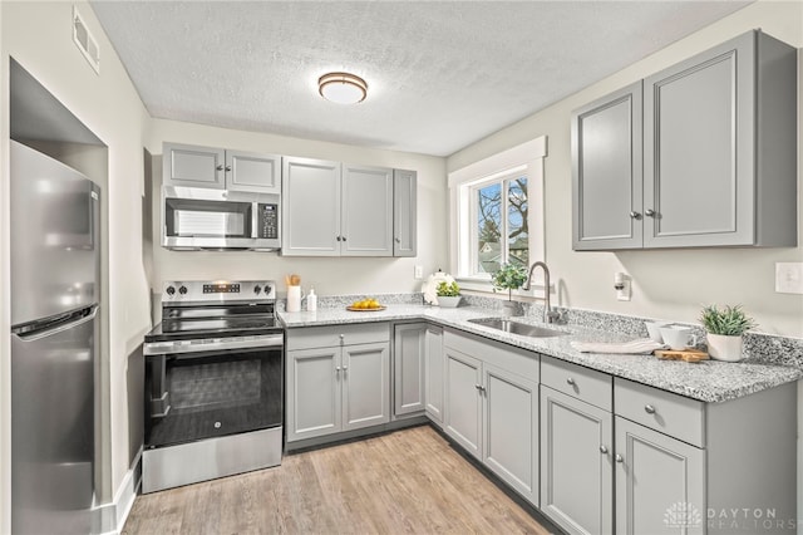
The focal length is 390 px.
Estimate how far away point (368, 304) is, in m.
3.217
